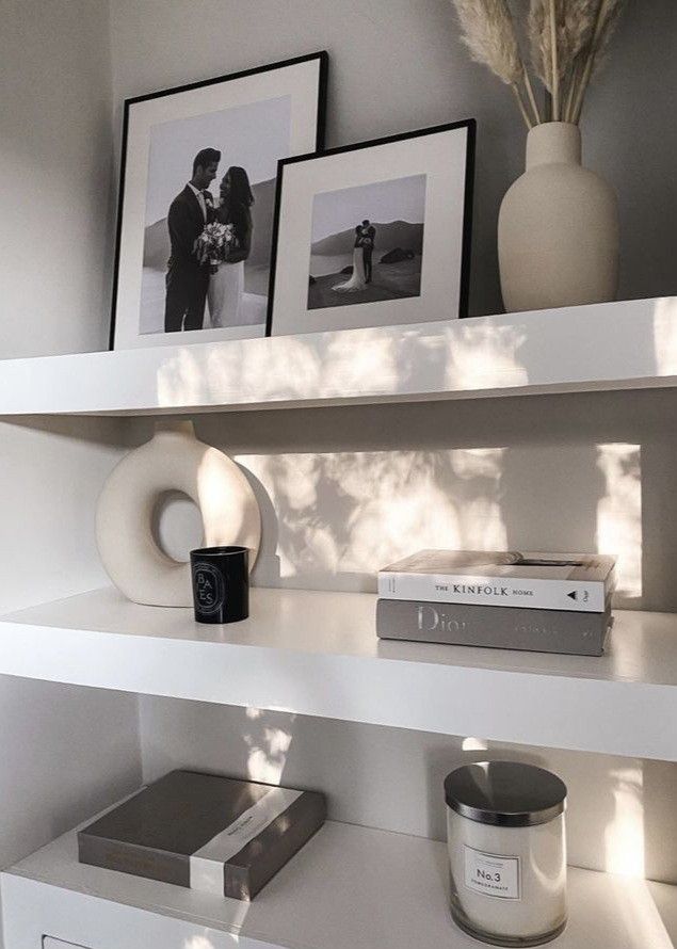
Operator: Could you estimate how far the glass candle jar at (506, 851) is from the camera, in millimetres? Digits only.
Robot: 1499
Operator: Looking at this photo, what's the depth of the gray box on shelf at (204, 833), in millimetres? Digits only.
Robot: 1704
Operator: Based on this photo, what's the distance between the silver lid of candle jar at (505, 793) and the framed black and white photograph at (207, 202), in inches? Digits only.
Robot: 36
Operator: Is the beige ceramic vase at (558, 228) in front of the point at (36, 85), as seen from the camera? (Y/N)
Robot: Y
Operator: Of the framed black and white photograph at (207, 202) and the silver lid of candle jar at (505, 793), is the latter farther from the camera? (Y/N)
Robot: N
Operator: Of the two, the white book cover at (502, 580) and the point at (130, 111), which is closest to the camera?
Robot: white book cover at (502, 580)
